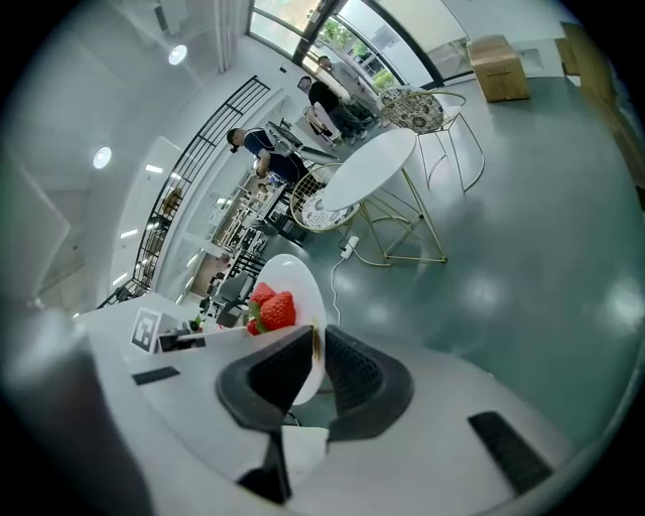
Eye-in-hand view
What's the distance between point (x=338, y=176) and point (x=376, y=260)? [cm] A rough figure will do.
67
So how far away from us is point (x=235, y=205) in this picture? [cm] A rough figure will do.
397
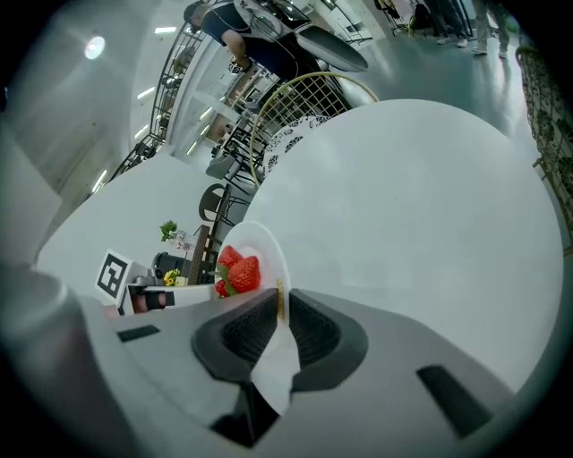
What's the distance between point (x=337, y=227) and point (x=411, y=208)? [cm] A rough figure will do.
8
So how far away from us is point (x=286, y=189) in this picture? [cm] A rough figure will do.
26
